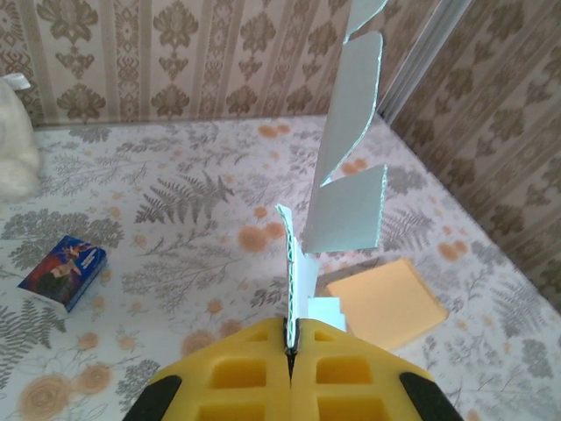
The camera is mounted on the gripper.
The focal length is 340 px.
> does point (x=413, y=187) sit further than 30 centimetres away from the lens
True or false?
true
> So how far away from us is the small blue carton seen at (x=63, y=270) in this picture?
36.6 centimetres
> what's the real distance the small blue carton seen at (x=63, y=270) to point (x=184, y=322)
14.3 centimetres
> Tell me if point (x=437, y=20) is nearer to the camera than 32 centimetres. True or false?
false
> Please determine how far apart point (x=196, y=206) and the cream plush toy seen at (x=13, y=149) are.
23.2 centimetres
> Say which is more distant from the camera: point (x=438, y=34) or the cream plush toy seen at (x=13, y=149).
point (x=438, y=34)
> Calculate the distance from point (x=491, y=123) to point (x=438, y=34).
23.1 centimetres
